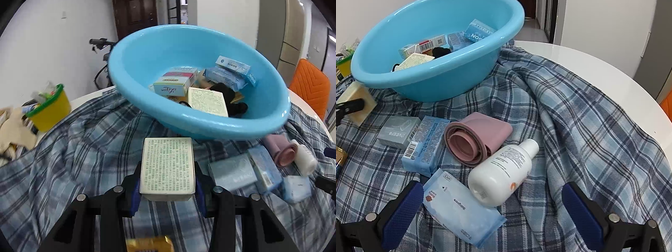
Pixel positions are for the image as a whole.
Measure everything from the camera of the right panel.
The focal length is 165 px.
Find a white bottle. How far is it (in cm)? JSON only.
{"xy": [506, 169], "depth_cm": 13.1}
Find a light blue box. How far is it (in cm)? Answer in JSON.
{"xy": [425, 145], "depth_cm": 18.7}
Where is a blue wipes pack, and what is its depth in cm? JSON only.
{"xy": [457, 207], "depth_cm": 14.4}
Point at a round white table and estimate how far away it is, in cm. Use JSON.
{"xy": [585, 60], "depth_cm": 35.7}
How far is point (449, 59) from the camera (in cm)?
14.8
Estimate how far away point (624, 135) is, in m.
0.184
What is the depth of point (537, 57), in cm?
29.7
